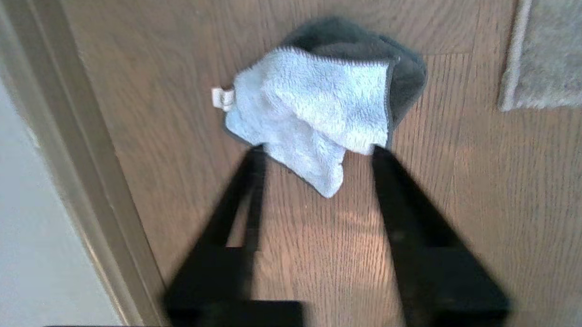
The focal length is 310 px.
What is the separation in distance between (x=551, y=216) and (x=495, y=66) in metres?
0.185

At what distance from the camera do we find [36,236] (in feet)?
0.878

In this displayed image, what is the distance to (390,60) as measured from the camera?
0.796 feet

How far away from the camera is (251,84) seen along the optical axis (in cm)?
27.3

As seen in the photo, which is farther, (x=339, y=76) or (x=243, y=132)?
(x=243, y=132)

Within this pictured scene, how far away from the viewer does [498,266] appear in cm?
36.8

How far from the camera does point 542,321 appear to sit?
0.399 meters

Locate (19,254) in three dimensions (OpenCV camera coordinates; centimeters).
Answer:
(-22.4, 7.5, 25.3)

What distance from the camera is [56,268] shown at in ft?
0.942

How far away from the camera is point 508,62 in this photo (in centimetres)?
26.2

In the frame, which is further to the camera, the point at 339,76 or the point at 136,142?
the point at 136,142

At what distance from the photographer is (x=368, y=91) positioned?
9.51 inches

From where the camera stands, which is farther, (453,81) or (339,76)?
(453,81)

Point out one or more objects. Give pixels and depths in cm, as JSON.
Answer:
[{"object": "cloth", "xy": [311, 113], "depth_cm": 23.7}]

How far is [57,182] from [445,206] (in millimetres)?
392

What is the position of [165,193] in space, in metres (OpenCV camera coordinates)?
(-0.149, 0.035, 0.365)

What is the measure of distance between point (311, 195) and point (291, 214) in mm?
35

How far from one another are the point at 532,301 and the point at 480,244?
124mm
